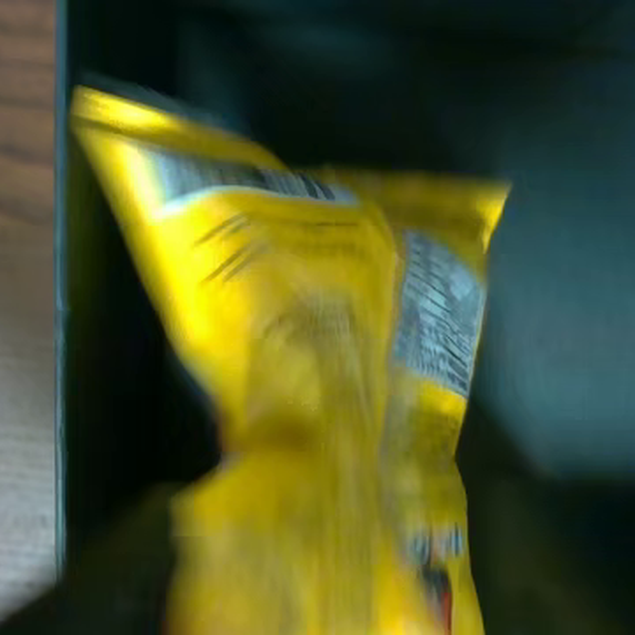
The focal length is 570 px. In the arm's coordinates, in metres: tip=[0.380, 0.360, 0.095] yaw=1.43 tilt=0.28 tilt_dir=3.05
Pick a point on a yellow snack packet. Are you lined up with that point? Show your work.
Yellow snack packet: pixel (309, 267)
Where the gripper would land: (329, 513)
Error right in the picture ≈ -0.005 m
Error up in the picture ≈ 0.041 m
Picture right, in the arm's axes = (cos(yaw), sin(yaw)) = (cos(1.43), sin(1.43)) = (0.140, 0.990)
Picture up, in the arm's axes = (-sin(yaw), cos(yaw)) = (-0.990, 0.140)
Move = error right * picture right + error up * picture up = -0.005 * (0.140, 0.990) + 0.041 * (-0.990, 0.140) = (-0.041, 0.001) m
Target = tip + move = (0.380, 0.360) + (-0.041, 0.001) = (0.339, 0.361) m
Distance to move = sqrt((-0.041)^2 + 0.001^2) = 0.041 m
Lined up (within 0.02 m)? 0.041 >= 0.02, so no
